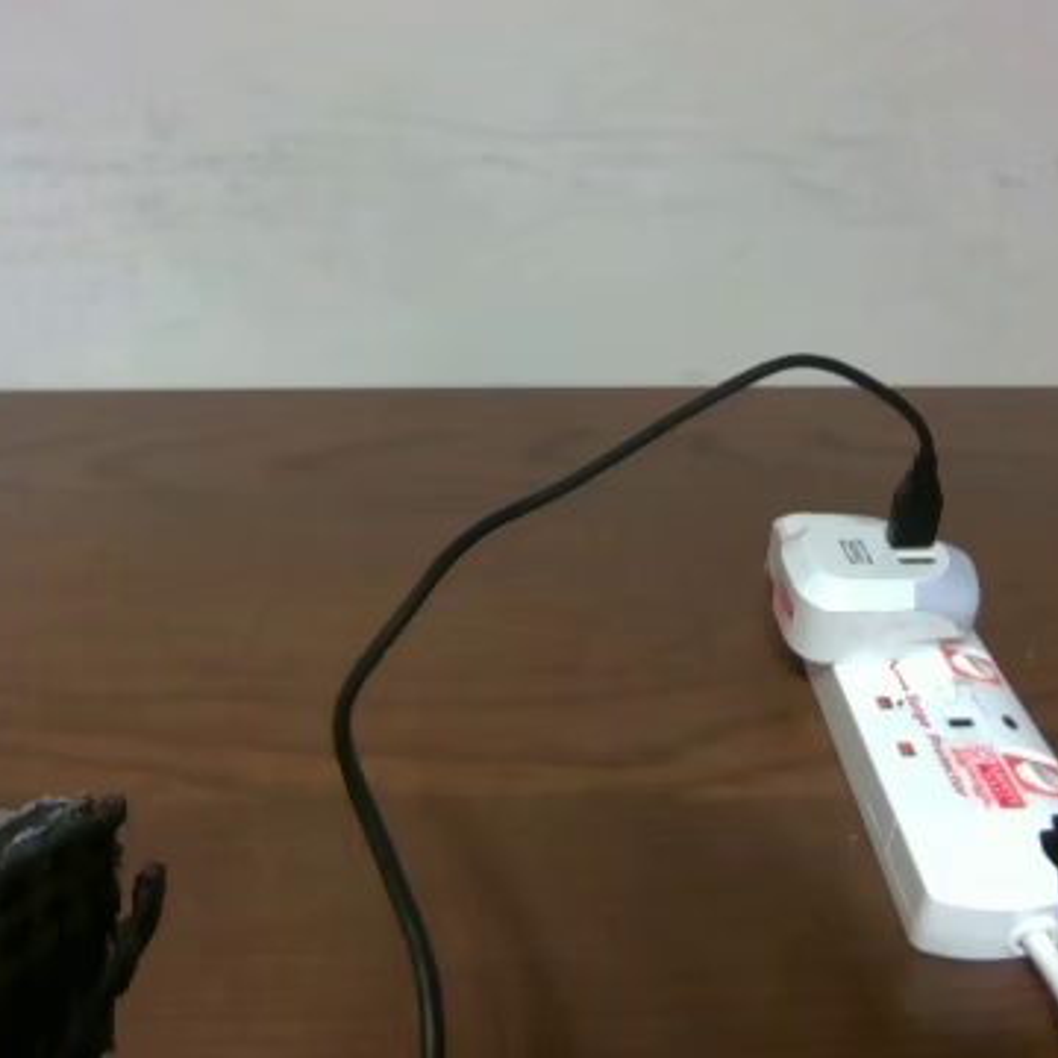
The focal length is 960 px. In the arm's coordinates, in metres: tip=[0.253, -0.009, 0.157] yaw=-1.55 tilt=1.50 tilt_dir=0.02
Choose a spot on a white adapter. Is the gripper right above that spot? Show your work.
White adapter: at (865, 574)
Where the gripper would land: below the image
Error right in the image ≈ 0.106 m
Error up in the image ≈ 0.221 m
Image right, in the arm's axes = (cos(yaw), sin(yaw)) = (cos(-1.55), sin(-1.55)) = (0.021, -1.000)
Image up, in the arm's axes = (-sin(yaw), cos(yaw)) = (1.000, 0.021)
Move = error right · image right + error up · image up = 0.106 · (0.021, -1.000) + 0.221 · (1.000, 0.021) = (0.223, -0.101) m
Goal = tip + move = (0.253, -0.009) + (0.223, -0.101) = (0.476, -0.110) m
Length of the move = √(0.223² + (-0.101)²) = 0.245 m
Lined up (within 0.02 m)? 0.245 ≥ 0.02, so no
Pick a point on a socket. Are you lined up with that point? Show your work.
Socket: at (947, 771)
Where the gripper would land: below the image
Error right in the image ≈ 0.119 m
Error up in the image ≈ 0.159 m
Image right, in the arm's axes = (cos(yaw), sin(yaw)) = (cos(-1.55), sin(-1.55)) = (0.021, -1.000)
Image up, in the arm's axes = (-sin(yaw), cos(yaw)) = (1.000, 0.021)
Move = error right · image right + error up · image up = 0.119 · (0.021, -1.000) + 0.159 · (1.000, 0.021) = (0.161, -0.116) m
Goal = tip + move = (0.253, -0.009) + (0.161, -0.116) = (0.414, -0.125) m
Length of the move = √(0.161² + (-0.116)²) = 0.198 m
Lined up (within 0.02 m)? 0.198 ≥ 0.02, so no
